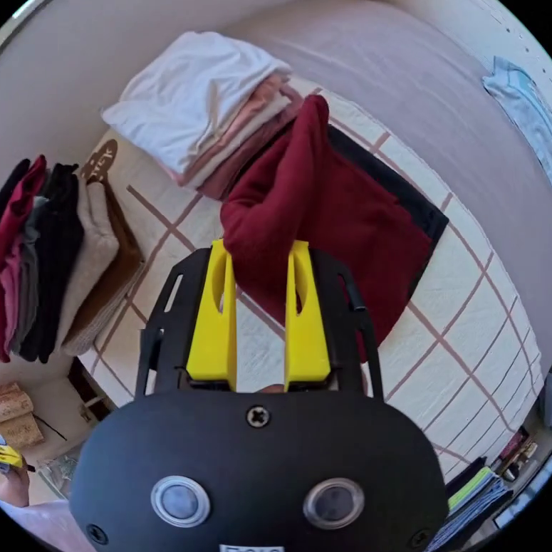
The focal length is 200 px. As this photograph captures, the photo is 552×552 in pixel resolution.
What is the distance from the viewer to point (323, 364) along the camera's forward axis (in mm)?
65

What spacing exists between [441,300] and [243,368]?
1.292ft

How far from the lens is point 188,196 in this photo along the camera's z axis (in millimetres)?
336

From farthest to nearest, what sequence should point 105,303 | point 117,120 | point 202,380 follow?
1. point 105,303
2. point 117,120
3. point 202,380

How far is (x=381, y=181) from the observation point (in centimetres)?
30.1

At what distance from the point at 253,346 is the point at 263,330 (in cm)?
3.5

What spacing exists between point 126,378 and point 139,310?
189 mm

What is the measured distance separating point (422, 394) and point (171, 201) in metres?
0.65

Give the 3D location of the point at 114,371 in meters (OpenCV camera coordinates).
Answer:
(-0.395, 0.243, 0.359)

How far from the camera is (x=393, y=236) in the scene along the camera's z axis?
0.949ft

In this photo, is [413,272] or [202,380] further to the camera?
[413,272]

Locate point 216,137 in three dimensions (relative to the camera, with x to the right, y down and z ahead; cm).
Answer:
(-8.3, -19.7, 23.4)

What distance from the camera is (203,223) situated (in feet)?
1.10

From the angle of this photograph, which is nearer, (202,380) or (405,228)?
(202,380)

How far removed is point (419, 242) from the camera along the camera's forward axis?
0.29m

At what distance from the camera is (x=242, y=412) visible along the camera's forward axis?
47 millimetres

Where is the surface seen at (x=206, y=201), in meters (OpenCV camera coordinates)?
(-0.127, -0.135, 0.334)

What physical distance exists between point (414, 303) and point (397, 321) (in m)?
0.06

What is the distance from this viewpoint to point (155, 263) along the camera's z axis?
1.130 ft

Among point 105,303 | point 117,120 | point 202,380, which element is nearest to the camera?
point 202,380

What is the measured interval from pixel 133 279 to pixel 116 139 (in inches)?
15.49

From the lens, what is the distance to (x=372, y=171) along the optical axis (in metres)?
0.30
